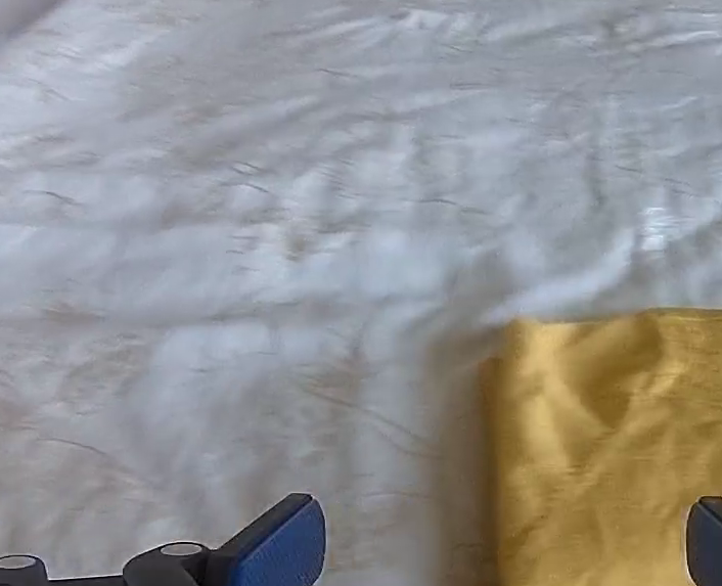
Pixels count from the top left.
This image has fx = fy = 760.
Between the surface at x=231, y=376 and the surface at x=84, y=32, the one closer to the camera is the surface at x=231, y=376.
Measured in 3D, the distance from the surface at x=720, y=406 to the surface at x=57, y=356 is 373mm.
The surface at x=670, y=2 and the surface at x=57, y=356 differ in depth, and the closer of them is the surface at x=57, y=356.
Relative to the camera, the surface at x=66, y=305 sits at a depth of 479mm.
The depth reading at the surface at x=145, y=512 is 349mm.
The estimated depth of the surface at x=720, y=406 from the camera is 324mm.
